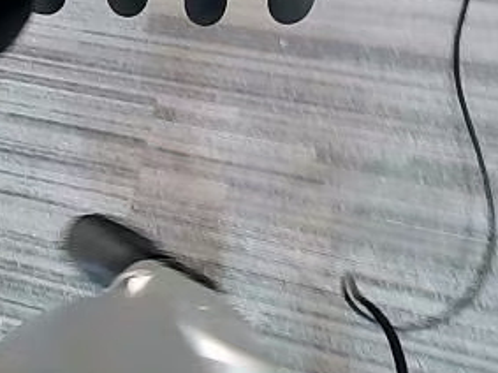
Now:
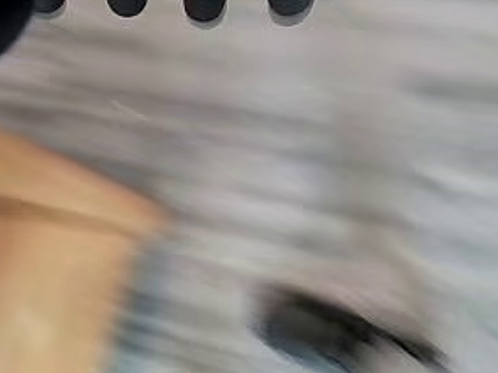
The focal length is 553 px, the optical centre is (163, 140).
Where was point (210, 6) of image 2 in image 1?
on the gripper
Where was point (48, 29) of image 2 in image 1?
out of view
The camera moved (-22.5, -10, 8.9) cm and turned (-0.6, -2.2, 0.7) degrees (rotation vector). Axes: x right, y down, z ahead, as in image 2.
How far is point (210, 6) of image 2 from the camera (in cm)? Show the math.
In image 1: it moves with the camera, so can't triangulate
Depth ≈ 21.0 cm
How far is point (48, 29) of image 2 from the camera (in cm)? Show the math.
In image 1: out of view, so can't triangulate
Depth ≈ 66.7 cm
